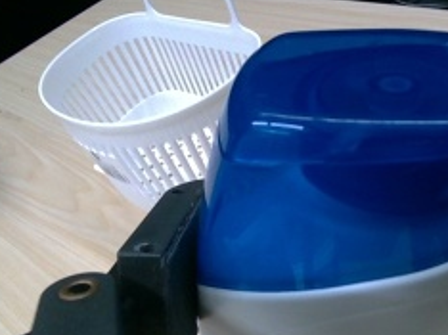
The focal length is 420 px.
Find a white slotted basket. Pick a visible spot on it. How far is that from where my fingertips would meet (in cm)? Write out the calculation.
Where the fingertips would meet: at (317, 202), depth ~ 11.2 cm
White slotted basket: at (136, 83), depth ~ 34.8 cm
Ahead = object depth - fingertip depth = 34.8 - 11.2 = 23.6 cm
Right of the fingertips ~ -13.2 cm
Down from the fingertips ~ -8.6 cm
Total distance = sqrt(ahead**2 + right**2 + down**2) = sqrt(23.6**2 + (-13.2)**2 + (-8.6)**2) = 28.4 cm
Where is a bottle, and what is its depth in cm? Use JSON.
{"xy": [314, 268], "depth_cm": 6.5}
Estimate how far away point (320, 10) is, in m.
0.475
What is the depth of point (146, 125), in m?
0.226
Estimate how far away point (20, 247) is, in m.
0.323
